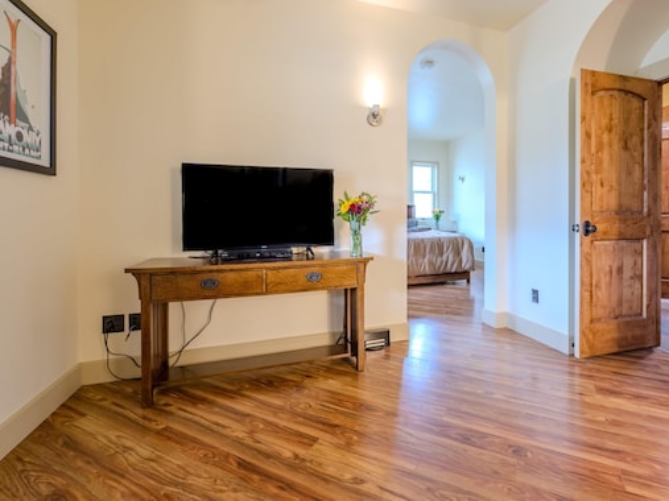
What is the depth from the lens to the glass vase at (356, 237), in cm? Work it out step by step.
Edge pixels: (355, 218), (356, 257)
Actual size across the view ≈ 26.2 cm
Apparent size = √((356 − 355)² + (257 − 218)²) = 39 px
Focal length ≈ 370 px
Depth = focal length × actual size ÷ apparent size = 370 × 26.2 ÷ 39 = 248.6 cm
